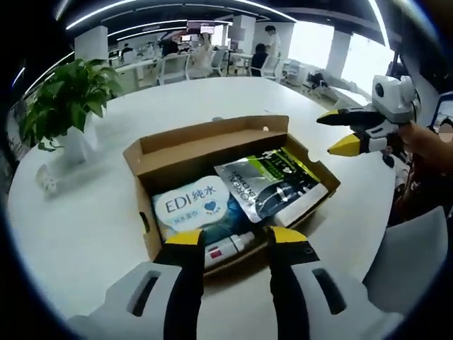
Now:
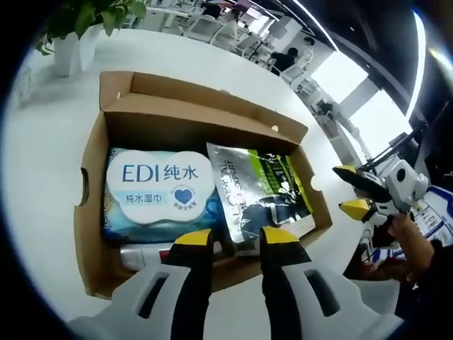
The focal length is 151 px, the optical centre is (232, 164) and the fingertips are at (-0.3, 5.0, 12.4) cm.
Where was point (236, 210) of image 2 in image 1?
[249, 202]
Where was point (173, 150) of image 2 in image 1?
[193, 180]
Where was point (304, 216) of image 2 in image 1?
[313, 186]
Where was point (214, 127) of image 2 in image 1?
[215, 153]
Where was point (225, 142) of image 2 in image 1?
[228, 159]
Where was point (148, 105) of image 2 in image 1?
[162, 158]
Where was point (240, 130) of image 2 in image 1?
[234, 147]
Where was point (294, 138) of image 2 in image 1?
[282, 129]
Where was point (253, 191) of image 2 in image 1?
[259, 184]
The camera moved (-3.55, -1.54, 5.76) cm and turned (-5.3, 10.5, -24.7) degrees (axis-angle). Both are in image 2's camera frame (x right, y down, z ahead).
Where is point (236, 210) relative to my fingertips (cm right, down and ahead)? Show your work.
In image 1: (249, 202)
Lens distortion: small
Without the rotation = (249, 202) rotated by (5.3, -10.5, 24.7) degrees = (208, 186)
Shift in x = 208 - 236 = -28 px
Pixels from centre = 208 - 232 = -24 px
Depth = (focal length * move right - pixels from centre * move ahead) / shift = (151 * (-3.55) - (-24) * 5.76) / (-28) = (-536.05 - (-138.24)) / (-28) = -397.81 / (-28) = 14.2 cm
Right of the camera = (x - centre x) * depth / focal length = (236 - 232) * 14.2 / 151 = 0.4 cm
Down from the camera = (y - centre y) * depth / focal length = (210 - 164) * 14.2 / 151 = 4.3 cm
From the fingertips = (right, down, depth) - fingertips = (0.4, 4.3, 14.2) - (-0.3, 5.0, 12.4) = (0.7, -0.7, 1.8) cm
Between the fingers? no
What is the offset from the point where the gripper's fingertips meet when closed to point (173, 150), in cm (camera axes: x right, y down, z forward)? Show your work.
In image 1: (193, 180)
Lens distortion: too large to triangulate
Depth by eye: about 16.9 cm
Right of the camera: about -7.0 cm
Down from the camera: about -1.7 cm
From the fingertips = (right, down, depth) - fingertips = (-7.0, -1.7, 16.9) - (-0.3, 5.0, 12.4) = (-6.7, -6.7, 4.5) cm
Between the fingers? no
